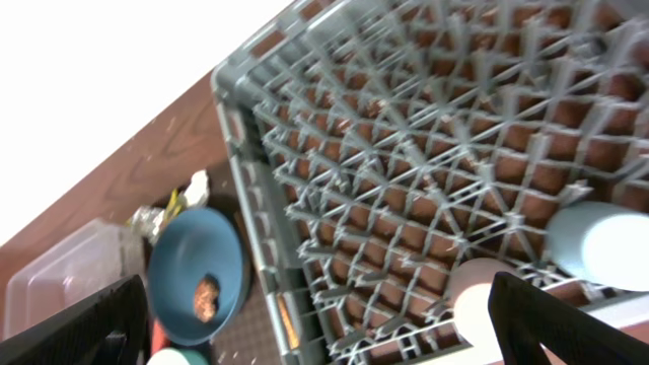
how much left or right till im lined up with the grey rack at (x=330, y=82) right: 1.0 centimeters
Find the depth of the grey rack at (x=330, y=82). 49.6 centimeters
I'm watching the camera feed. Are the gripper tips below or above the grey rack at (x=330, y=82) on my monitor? below
